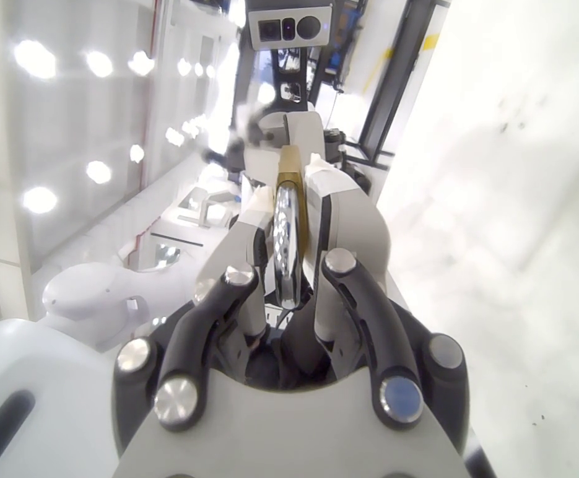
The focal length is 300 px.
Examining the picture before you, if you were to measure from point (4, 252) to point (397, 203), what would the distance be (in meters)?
4.545

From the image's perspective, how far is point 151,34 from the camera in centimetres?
439.6

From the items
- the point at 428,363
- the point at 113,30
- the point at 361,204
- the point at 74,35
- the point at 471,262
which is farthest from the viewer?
the point at 113,30

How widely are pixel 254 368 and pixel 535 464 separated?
103.9 cm

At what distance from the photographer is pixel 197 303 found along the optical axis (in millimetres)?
85

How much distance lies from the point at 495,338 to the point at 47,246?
5.133 m

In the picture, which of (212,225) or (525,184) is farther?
(212,225)

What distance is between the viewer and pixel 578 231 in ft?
0.675

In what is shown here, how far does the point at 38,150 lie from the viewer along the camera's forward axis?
11.316 ft

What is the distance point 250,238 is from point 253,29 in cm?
18.8

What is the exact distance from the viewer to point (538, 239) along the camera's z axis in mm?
238

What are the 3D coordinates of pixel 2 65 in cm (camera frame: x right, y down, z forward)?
(-287.3, -169.2, 263.3)

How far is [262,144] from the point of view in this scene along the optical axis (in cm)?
19.1

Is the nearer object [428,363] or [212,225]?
[428,363]

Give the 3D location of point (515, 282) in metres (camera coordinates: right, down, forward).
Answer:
(0.200, 0.040, 0.256)

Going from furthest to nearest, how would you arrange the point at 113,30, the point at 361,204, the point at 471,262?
1. the point at 113,30
2. the point at 471,262
3. the point at 361,204

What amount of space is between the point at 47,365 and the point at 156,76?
5.562m

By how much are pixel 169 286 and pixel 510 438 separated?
0.496 m

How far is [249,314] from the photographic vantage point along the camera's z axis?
0.087m

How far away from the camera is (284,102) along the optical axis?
0.903 ft

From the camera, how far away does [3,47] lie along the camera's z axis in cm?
256.9

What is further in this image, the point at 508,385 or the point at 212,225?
the point at 212,225

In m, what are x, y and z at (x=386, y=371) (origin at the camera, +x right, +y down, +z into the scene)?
(0.021, 0.028, 0.066)
